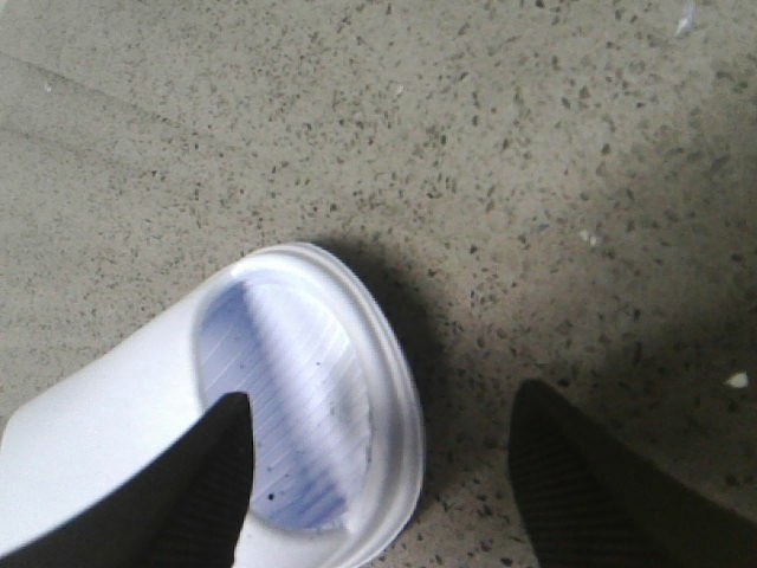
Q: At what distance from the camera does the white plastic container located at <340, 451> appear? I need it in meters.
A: 0.148
